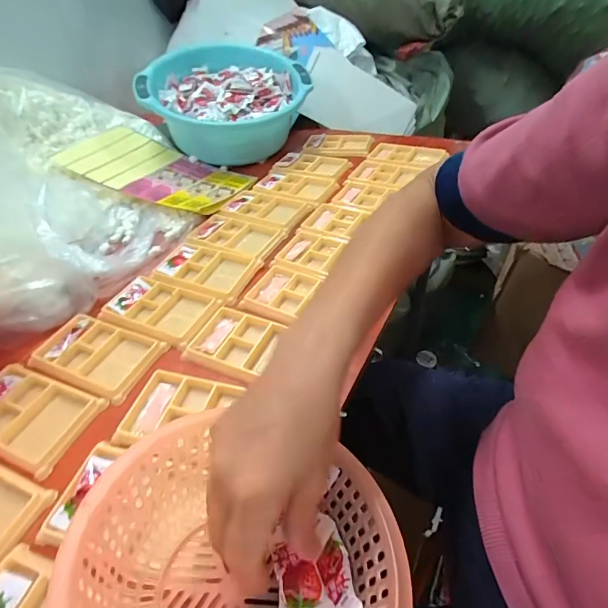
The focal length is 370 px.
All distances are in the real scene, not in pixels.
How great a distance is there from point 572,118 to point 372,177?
43.0 cm

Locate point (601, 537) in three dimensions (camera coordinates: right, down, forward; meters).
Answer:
(0.152, 0.119, 0.190)

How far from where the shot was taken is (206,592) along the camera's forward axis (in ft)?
0.735

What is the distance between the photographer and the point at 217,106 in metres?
0.674

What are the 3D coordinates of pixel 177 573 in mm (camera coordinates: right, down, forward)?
(-78, 165, 229)

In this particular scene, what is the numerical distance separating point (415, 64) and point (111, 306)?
0.947 metres

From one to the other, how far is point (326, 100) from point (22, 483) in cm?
78.7

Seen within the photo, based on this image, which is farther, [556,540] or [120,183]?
[120,183]

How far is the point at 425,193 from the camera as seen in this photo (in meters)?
0.299

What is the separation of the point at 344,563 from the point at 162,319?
1.031 ft

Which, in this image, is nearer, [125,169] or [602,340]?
[602,340]

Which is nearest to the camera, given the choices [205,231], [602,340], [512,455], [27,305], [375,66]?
[602,340]

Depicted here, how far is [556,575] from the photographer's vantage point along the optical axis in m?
0.228

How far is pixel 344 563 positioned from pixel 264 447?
10.7 centimetres

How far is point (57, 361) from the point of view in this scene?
0.394 metres

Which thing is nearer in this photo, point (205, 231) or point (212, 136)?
point (205, 231)

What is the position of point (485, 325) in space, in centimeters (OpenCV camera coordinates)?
(32.8, 3.9, 67.3)

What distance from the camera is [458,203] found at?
11.80 inches

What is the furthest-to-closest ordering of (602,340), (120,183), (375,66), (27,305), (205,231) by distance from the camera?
(375,66)
(120,183)
(205,231)
(27,305)
(602,340)

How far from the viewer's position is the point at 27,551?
27.4 cm

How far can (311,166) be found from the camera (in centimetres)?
67.6

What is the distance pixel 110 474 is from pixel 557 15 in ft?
4.213

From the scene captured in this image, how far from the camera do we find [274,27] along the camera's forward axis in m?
0.796
